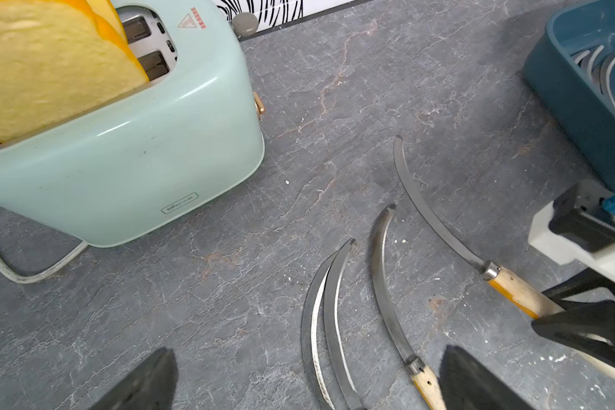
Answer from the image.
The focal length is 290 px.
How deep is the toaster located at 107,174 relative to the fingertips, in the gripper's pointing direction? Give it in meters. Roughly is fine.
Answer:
0.15
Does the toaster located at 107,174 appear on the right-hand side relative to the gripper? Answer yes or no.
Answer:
no
